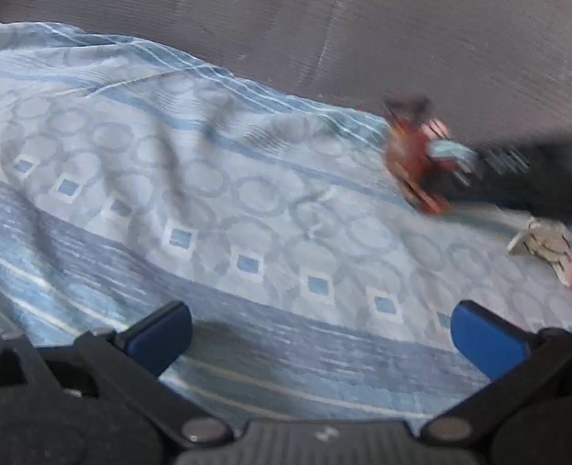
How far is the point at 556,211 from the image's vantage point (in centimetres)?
14.1

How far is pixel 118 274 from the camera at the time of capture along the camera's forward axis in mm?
161

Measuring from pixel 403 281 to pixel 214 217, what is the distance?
0.100m

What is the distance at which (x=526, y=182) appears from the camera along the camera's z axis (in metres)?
0.154

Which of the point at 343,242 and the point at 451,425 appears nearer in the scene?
the point at 451,425

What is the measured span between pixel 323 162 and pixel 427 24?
0.536ft

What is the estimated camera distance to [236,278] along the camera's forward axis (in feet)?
0.592

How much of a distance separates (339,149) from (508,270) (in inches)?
5.76

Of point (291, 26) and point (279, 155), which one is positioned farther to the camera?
point (291, 26)

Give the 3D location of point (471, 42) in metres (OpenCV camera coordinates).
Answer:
(0.161, -0.167, 0.312)

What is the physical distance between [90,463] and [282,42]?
0.350 metres

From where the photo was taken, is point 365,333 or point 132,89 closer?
point 365,333

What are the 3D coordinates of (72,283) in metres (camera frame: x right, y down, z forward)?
(-0.085, 0.021, 0.150)

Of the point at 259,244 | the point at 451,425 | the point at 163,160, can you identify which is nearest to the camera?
the point at 451,425

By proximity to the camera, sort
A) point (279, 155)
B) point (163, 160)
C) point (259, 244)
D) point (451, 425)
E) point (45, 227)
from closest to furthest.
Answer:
1. point (451, 425)
2. point (45, 227)
3. point (259, 244)
4. point (163, 160)
5. point (279, 155)

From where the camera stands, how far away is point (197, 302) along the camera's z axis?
16.4 centimetres

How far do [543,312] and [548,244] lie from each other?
66 millimetres

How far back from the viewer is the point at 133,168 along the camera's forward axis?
212 millimetres

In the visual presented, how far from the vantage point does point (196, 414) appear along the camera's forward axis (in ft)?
0.221

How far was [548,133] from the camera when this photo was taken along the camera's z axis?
13.75 inches

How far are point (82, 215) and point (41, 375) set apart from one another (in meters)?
0.120

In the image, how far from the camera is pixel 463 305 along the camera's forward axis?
125mm

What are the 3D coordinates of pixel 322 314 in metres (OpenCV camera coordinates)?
(0.015, 0.035, 0.176)
